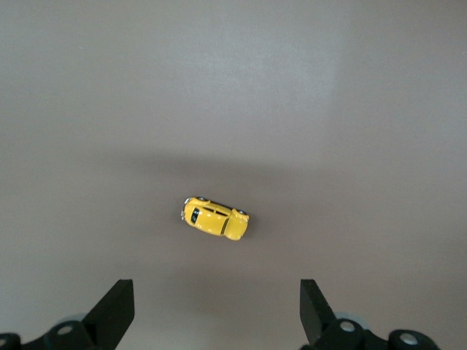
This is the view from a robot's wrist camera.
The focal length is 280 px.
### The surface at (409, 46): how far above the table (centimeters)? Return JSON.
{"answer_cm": 0.0}

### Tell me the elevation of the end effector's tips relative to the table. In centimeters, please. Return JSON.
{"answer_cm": 30.3}

